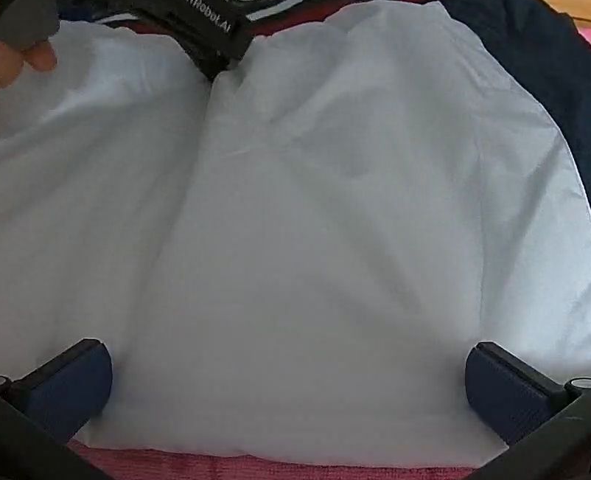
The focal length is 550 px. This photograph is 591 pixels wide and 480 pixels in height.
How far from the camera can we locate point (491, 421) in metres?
0.115

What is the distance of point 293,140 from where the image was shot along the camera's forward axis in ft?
0.638

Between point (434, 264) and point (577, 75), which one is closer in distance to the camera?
point (434, 264)

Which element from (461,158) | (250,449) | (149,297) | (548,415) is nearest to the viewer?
(548,415)

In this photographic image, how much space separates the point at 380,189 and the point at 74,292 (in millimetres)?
99

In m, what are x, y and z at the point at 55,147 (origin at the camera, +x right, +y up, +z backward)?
(-0.097, 0.037, -0.207)

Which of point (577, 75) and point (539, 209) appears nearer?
point (539, 209)

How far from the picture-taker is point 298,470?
0.127m

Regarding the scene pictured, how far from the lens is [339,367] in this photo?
0.446 ft

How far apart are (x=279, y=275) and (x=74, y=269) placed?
6.4 cm

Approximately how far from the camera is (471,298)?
14.6 centimetres

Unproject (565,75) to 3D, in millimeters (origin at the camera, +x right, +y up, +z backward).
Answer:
(111, 67, -200)

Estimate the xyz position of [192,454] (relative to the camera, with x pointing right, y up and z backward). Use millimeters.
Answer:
(-26, -54, -130)

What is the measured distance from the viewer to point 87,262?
16.2cm

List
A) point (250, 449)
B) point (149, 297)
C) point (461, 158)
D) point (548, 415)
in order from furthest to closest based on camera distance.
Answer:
point (461, 158)
point (149, 297)
point (250, 449)
point (548, 415)

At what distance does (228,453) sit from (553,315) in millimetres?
94

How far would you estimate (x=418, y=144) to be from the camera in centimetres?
18.6

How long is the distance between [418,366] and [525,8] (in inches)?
8.03

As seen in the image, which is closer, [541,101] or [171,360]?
[171,360]

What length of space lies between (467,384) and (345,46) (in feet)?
0.527

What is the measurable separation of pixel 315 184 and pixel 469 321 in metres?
0.066

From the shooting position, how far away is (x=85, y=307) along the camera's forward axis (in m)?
0.149

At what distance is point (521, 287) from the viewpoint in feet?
0.479
